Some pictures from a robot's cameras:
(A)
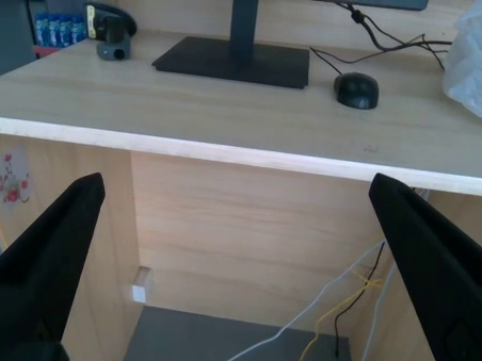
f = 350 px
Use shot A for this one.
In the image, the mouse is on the right.
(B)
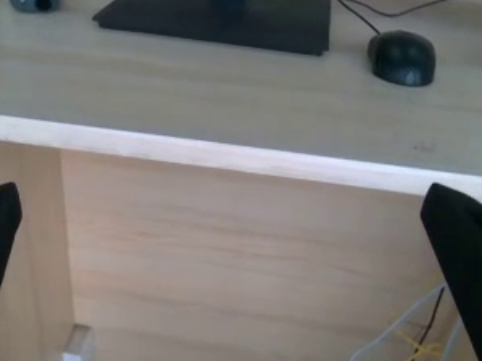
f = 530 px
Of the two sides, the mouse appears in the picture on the right.
